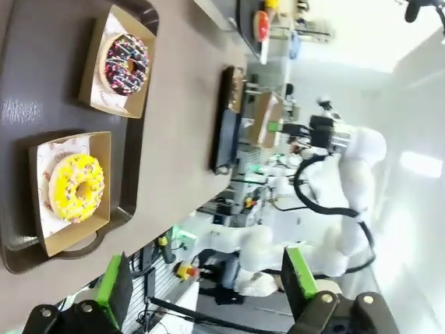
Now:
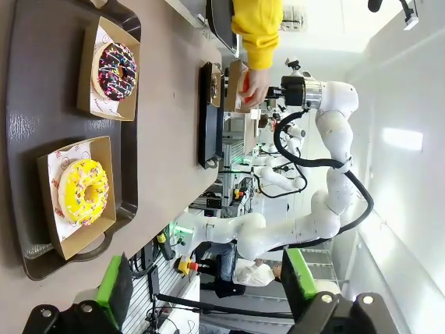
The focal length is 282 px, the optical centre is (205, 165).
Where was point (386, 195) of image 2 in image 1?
[398, 219]
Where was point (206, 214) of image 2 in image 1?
[214, 219]
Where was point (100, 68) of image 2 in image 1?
[107, 59]
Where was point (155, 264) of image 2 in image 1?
[153, 266]
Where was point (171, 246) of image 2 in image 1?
[171, 250]
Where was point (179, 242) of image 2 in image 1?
[181, 246]
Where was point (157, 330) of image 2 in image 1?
[147, 333]
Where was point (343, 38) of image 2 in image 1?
[372, 57]
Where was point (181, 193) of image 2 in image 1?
[188, 197]
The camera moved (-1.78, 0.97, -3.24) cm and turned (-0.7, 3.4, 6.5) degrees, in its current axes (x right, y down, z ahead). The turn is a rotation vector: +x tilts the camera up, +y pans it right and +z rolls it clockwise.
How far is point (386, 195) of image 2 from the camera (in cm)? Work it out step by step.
Match in image 1: (398, 219)
Lens distortion: too large to triangulate
Depth ≈ 317.4 cm
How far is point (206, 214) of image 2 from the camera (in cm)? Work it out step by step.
Match in image 1: (214, 219)
Lens distortion: small
With the camera's turn undone = (214, 219) rotated by (0.7, -3.4, -6.5) degrees = (203, 215)
Disparity in x = 203 - 206 = -3 px, too small to triangulate
Depth ≈ 279.3 cm
